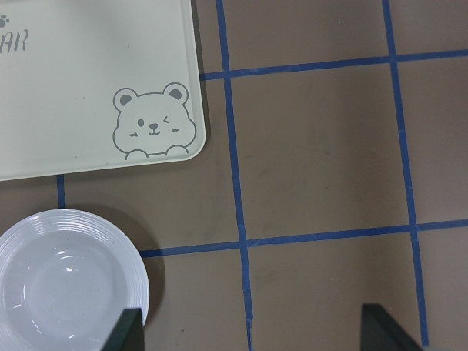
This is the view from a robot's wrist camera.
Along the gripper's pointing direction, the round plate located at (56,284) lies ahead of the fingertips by 0.316 meters.
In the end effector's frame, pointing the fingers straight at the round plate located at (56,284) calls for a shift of 0.240 meters left and 0.114 meters down.
